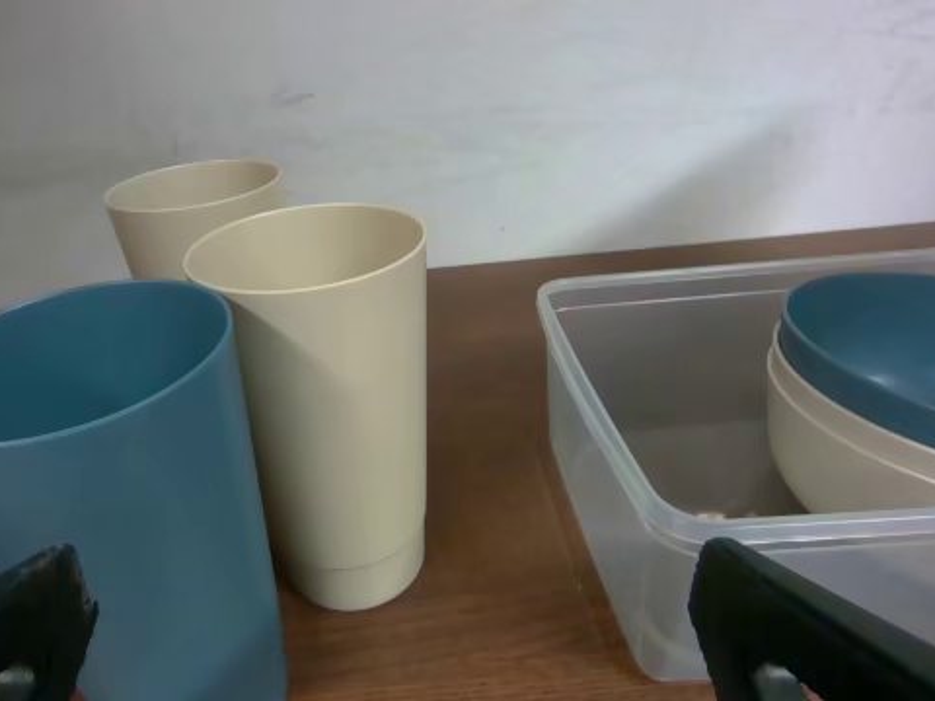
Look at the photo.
(1) How far back from the lens is the blue cup at column 94, row 456?
A: 0.281 m
B: 0.147 m
Solution: B
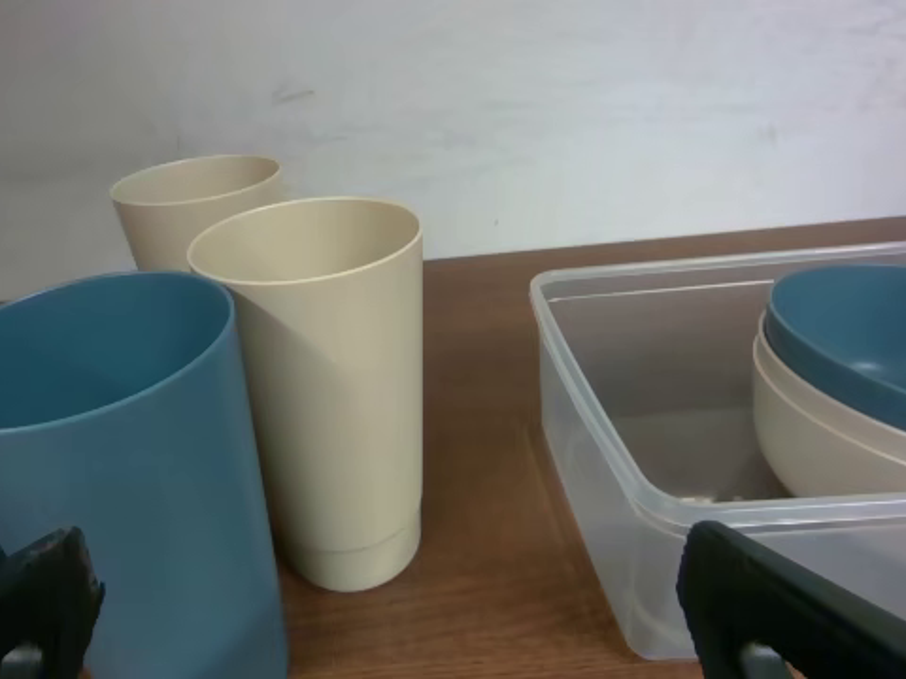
(2) How far back from the lens is the container at column 646, row 323?
A: 0.360 m
B: 0.042 m
C: 0.086 m
D: 0.176 m
Solution: A
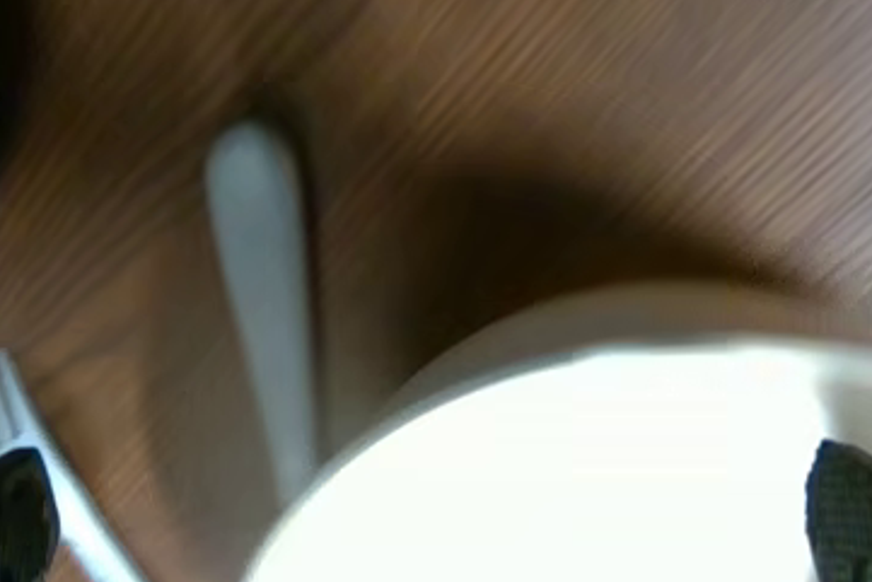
(3) How far back from the lens is the fork at column 1, row 421?
A: 0.974 m
B: 0.218 m
C: 0.103 m
D: 0.461 m
Solution: B
